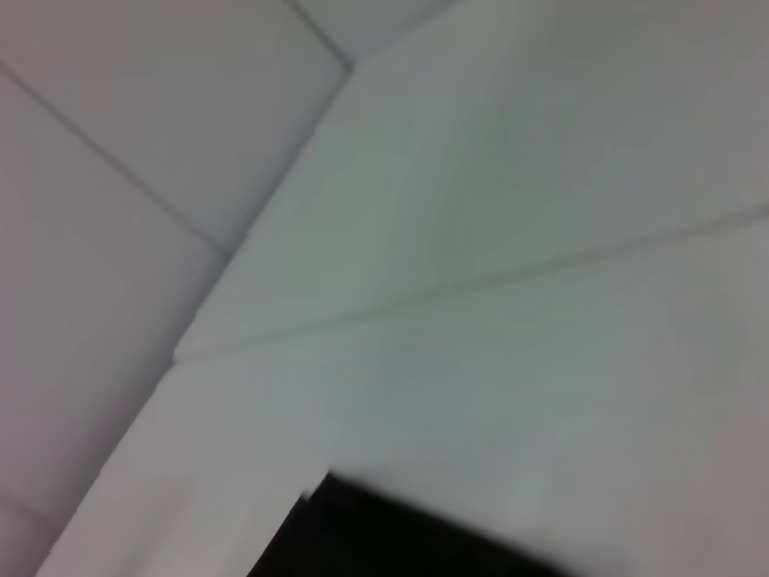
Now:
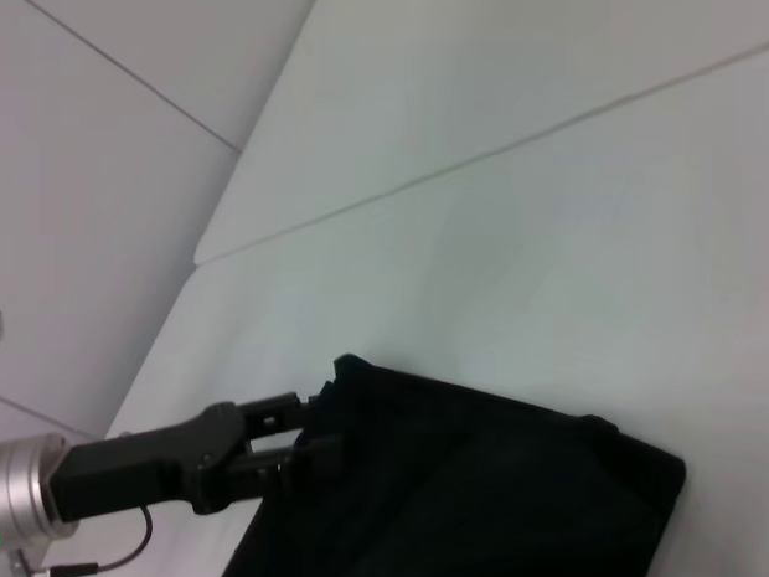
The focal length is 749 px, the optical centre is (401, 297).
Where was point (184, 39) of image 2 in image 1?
[188, 148]
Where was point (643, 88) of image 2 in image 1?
[605, 244]
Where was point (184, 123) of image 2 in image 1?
[178, 225]
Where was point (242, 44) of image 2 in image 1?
[242, 157]
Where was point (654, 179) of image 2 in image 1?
[610, 329]
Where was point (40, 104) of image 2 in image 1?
[42, 198]
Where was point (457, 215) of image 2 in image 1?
[430, 341]
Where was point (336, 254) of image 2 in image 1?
[312, 367]
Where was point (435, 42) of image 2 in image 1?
[423, 177]
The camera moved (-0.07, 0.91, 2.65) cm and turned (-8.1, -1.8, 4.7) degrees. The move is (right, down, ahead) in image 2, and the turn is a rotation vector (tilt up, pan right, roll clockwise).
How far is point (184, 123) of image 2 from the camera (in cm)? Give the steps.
Match in image 1: (178, 225)
Lens distortion: small
With the camera's turn undone = (178, 225) rotated by (8.1, 1.8, -4.7) degrees = (189, 135)
Disparity in y = 135 − 123 = 12 px
Pixels from centre = 135 − 297 = -162 px
Depth = (focal length × move down − pixels from centre × move ahead) / disparity = (749 × 0.91 − (-162) × 2.65) / 12 = (681.59 − (-429.3)) / 12 = 1110.89 / 12 = 92.6 cm
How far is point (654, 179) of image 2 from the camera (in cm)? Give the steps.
Match in image 1: (610, 329)
Lens distortion: small
With the camera's turn undone = (610, 329) rotated by (8.1, 1.8, -4.7) degrees = (634, 204)
Disparity in y = 204 − 179 = 25 px
Pixels from centre = 204 − 297 = -93 px
Depth = (focal length × move down − pixels from centre × move ahead) / disparity = (749 × 0.91 − (-93) × 2.65) / 25 = (681.59 − (-246.45)) / 25 = 928.04 / 25 = 37.1 cm
